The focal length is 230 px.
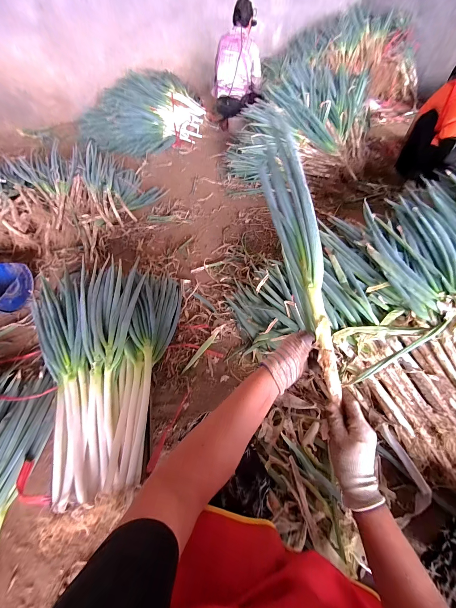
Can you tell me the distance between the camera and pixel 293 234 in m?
0.476

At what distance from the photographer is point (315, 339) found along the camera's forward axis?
418 millimetres

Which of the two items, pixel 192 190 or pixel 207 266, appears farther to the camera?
pixel 192 190

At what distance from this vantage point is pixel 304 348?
0.408 meters

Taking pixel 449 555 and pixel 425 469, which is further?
pixel 425 469

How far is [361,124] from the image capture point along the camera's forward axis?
192.1 cm

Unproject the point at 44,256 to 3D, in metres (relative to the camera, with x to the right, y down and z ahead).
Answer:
(-1.143, -0.295, 1.458)

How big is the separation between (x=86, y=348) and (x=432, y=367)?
1.133 m

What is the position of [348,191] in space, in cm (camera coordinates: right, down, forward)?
(88.2, -81.9, 171.1)

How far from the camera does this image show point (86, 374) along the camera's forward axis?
0.770 metres

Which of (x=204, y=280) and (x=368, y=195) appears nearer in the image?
(x=204, y=280)

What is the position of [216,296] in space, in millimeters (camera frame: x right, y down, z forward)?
(-56, -38, 1175)

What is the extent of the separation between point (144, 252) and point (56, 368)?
2.703ft

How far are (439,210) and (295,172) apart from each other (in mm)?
683

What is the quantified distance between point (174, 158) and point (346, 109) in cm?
154.0

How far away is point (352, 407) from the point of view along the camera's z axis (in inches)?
15.31

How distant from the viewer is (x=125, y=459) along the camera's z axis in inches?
23.99

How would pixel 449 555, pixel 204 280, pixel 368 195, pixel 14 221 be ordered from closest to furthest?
pixel 449 555, pixel 204 280, pixel 14 221, pixel 368 195

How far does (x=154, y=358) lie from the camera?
88.7 cm

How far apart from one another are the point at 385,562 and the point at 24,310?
1550mm

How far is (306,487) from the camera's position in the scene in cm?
69.5

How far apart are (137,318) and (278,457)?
65.7cm

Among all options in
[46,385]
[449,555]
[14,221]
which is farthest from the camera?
[14,221]
